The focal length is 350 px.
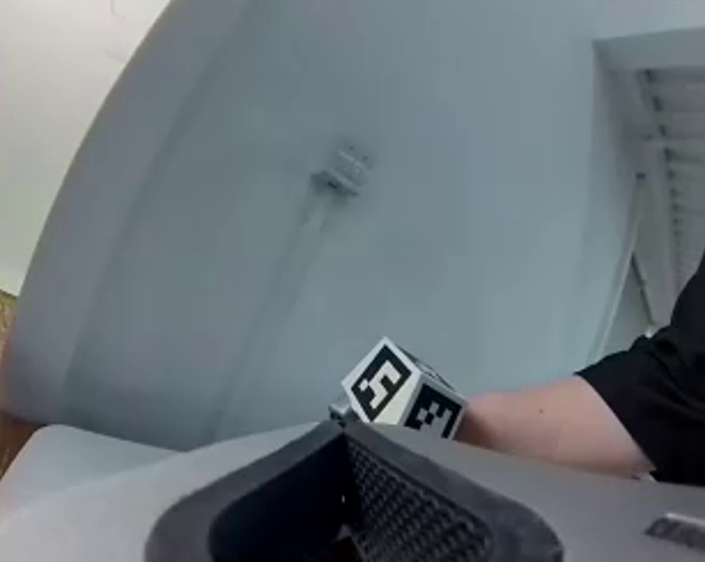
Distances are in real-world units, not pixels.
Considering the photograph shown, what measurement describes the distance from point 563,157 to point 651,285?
3.090 meters

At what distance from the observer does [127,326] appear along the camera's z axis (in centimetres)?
42.0

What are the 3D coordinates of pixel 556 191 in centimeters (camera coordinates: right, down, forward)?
(68.2, -28.8, 103.6)

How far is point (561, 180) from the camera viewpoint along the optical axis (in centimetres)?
103.9

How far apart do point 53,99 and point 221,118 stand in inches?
17.18

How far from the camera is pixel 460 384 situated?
0.928 meters

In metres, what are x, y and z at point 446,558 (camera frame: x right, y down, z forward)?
(0.022, 0.064, 0.068)

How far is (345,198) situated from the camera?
0.585 metres

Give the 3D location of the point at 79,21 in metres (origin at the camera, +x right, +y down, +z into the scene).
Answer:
(-0.561, -0.525, 0.476)

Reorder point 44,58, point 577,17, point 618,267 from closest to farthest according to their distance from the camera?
1. point 44,58
2. point 577,17
3. point 618,267

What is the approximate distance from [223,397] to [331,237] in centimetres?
32.4

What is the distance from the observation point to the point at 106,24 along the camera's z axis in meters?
0.502

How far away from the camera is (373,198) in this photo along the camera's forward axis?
0.619 m

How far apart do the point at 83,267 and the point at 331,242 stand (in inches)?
14.91

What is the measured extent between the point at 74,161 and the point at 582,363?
6.841 feet

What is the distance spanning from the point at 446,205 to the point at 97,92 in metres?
0.776

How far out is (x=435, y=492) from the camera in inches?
2.87

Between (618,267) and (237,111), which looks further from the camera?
(618,267)

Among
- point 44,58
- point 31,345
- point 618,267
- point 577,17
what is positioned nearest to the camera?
point 31,345

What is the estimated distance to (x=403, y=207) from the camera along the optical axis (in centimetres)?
66.6

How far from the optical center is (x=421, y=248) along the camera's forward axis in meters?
0.718

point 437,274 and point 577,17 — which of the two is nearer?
point 437,274
